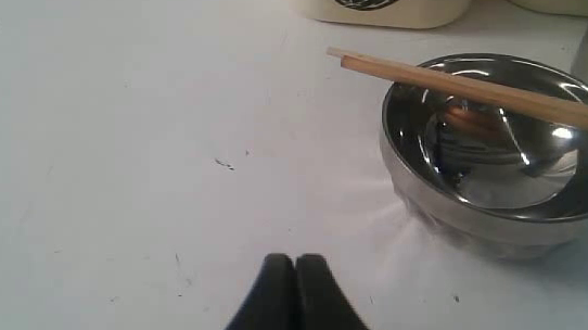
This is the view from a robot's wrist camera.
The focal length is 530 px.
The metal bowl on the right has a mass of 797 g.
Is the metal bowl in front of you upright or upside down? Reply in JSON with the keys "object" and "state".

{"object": "metal bowl", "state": "upright"}

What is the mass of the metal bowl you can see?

The metal bowl has a mass of 797 g.

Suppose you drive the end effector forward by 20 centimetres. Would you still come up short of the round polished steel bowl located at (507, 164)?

nope

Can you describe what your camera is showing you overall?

I see a white surface with a few dark marks and specks on it, and a shiny metal bowl on the right with thin brown sticks resting across its rim. Part of a cream-coloured object shows at the top edge, and the dark tips of my gripper are at the bottom.

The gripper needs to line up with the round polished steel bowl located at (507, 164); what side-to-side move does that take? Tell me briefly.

About 11.0 centimetres to the right.

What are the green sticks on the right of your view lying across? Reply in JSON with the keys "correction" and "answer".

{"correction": "The sticks are light brown, not green.", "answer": "They lie across the top of a bowl."}

